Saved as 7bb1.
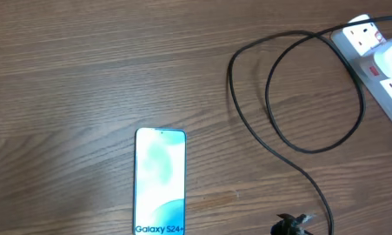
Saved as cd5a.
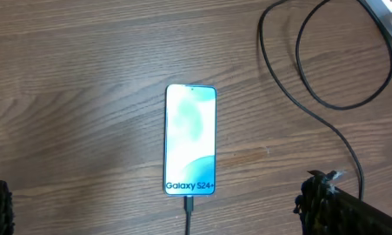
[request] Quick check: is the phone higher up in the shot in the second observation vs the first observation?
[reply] Yes.
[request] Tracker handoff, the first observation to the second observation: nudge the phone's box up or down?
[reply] Up.
